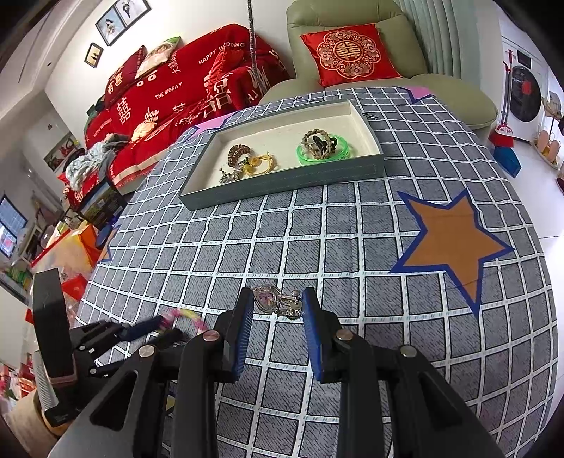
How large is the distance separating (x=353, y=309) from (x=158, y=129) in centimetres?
157.5

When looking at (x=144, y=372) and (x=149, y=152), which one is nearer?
(x=144, y=372)

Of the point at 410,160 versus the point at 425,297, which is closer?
the point at 425,297

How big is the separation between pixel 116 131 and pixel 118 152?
0.559 metres

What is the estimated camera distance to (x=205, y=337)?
0.229 feet

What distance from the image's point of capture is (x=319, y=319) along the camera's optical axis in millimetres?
83

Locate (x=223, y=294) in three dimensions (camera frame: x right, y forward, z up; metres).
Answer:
(-0.054, 0.213, -0.055)

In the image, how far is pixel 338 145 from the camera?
26.8cm

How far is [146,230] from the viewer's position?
1.102ft

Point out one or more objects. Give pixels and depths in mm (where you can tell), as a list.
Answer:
- green bangle (323,152)
- grey jewelry tray (292,178): 251 mm
- red cushion (349,52)
- cloth-covered table (353,246): 197 mm

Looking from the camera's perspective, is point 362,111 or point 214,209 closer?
point 214,209

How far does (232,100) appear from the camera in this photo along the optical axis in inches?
32.10

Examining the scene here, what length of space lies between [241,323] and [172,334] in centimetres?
15.8

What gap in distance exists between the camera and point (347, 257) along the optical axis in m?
0.194

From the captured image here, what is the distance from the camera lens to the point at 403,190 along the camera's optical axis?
0.212 m

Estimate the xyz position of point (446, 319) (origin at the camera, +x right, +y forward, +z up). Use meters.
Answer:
(0.141, 0.128, -0.065)

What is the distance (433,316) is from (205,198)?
0.299m

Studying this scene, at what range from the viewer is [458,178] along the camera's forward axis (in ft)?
0.645
